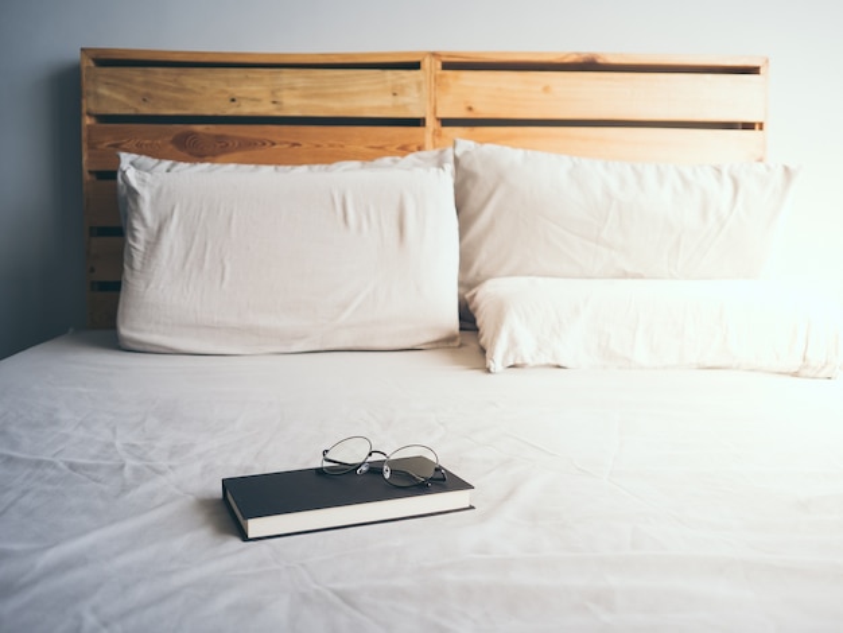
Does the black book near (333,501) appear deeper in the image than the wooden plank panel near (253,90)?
no
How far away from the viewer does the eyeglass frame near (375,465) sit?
1.27 metres
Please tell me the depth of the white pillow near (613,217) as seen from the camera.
2.02 metres
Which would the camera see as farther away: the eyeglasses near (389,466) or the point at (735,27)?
the point at (735,27)
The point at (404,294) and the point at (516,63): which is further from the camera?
the point at (516,63)
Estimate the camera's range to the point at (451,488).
1.22 metres
